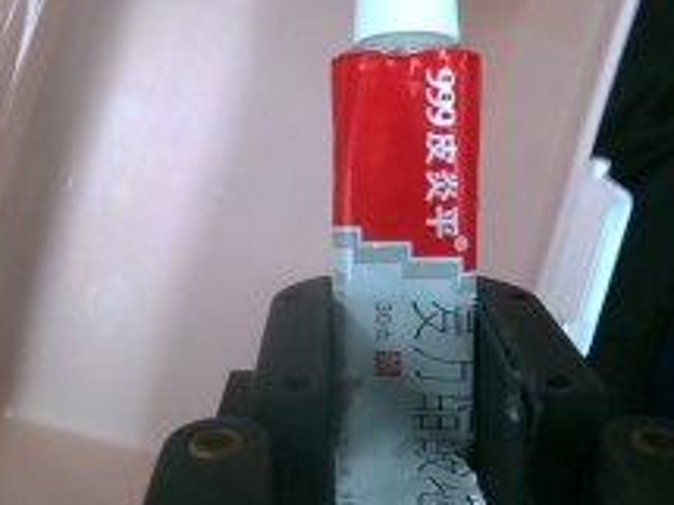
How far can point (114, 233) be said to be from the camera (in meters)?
0.251

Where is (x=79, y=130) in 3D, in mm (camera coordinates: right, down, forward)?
(-93, -44, 249)

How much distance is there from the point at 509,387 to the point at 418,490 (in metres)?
0.023

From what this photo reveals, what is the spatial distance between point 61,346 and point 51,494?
5.2 cm

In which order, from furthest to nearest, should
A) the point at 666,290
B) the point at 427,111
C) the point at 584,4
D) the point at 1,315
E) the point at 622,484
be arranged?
the point at 666,290, the point at 1,315, the point at 584,4, the point at 427,111, the point at 622,484

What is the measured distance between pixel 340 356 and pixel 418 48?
4.4cm

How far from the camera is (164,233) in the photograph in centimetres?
25.5

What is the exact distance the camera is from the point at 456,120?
0.314 ft

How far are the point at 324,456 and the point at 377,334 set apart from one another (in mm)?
25

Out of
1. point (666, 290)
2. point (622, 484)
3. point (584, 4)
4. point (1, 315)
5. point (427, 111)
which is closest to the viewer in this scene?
point (622, 484)

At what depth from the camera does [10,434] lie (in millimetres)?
238

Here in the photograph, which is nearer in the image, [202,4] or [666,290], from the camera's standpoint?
[202,4]

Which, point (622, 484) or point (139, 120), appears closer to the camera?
point (622, 484)

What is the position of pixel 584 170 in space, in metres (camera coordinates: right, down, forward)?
(0.055, -0.018, 0.154)

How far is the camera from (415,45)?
0.097 m

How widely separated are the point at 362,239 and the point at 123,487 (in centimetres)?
19.1

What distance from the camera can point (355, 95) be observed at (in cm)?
9.6

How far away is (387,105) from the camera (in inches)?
3.76

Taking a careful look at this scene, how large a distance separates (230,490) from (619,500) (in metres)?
0.038

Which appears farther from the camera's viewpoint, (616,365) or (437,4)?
(616,365)

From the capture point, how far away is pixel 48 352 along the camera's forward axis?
0.246 m

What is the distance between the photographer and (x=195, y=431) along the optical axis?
0.072 metres

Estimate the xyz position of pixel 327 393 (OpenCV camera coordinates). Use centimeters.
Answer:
(-0.1, 1.6, 7.6)
